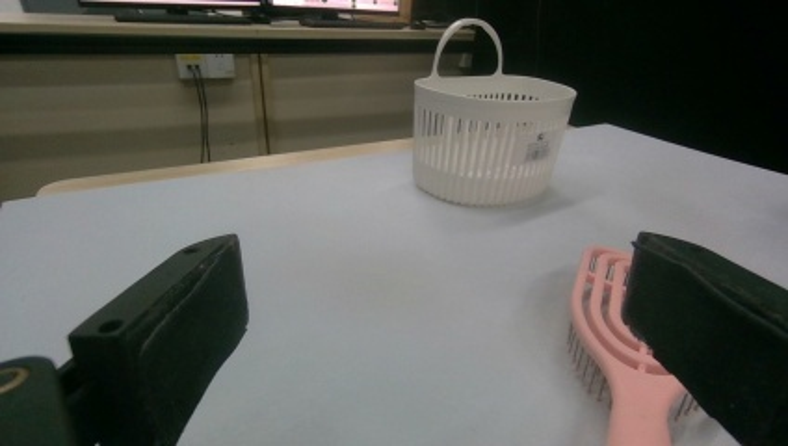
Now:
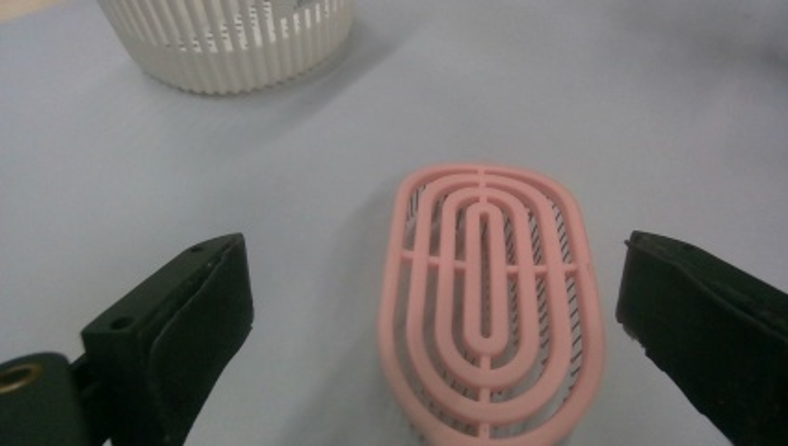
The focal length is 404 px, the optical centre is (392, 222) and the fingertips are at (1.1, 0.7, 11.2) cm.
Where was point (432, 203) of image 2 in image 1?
[606, 262]
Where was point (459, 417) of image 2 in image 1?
[626, 358]
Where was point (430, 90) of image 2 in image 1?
[603, 228]
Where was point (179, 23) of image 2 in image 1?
[450, 158]
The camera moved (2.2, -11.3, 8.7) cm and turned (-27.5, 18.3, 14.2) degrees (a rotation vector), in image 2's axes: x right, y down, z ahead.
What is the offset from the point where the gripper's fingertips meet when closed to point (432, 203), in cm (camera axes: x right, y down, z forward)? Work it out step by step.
In image 1: (606, 262)
Lens distortion: small
Corrected for the turn = (606, 262) rotated by (27.5, -18.3, -14.2) degrees = (451, 28)
Parallax in y = 28 − 203 = -175 px
Pixels from centre = 28 − 222 = -194 px
Depth = (focal length × move down − pixels from centre × move ahead) / parallax = (404 × (-11.3) − (-194) × 8.7) / (-175) = (-4565.2 − (-1687.8)) / (-175) = -2877.4 / (-175) = 16.4 cm
Right of the camera = (x − centre x) × depth / focal length = (432 − 392) × 16.4 / 404 = 1.6 cm
Down from the camera = (y − centre y) × depth / focal length = (203 − 222) × 16.4 / 404 = -0.8 cm
Offset = (right, down, depth) − fingertips = (1.6, -0.8, 16.4) − (1.1, 0.7, 11.2) = (0.5, -1.5, 5.2) cm
Between the fingers? no
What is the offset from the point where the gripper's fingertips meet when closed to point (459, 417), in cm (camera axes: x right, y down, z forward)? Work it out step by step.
In image 1: (626, 358)
Lens distortion: small
Corrected for the turn = (626, 358) rotated by (27.5, -18.3, -14.2) degrees = (473, 116)
Parallax in y = 116 − 417 = -301 px
Pixels from centre = 116 − 222 = -106 px
Depth = (focal length × move down − pixels from centre × move ahead) / parallax = (404 × (-11.3) − (-106) × 8.7) / (-301) = (-4565.2 − (-922.2)) / (-301) = -3643 / (-301) = 12.1 cm
Right of the camera = (x − centre x) × depth / focal length = (459 − 392) × 12.1 / 404 = 2.0 cm
Down from the camera = (y − centre y) × depth / focal length = (417 − 222) × 12.1 / 404 = 5.8 cm
Offset = (right, down, depth) − fingertips = (2.0, 5.8, 12.1) − (1.1, 0.7, 11.2) = (0.9, 5.1, 0.9) cm
Between the fingers? no
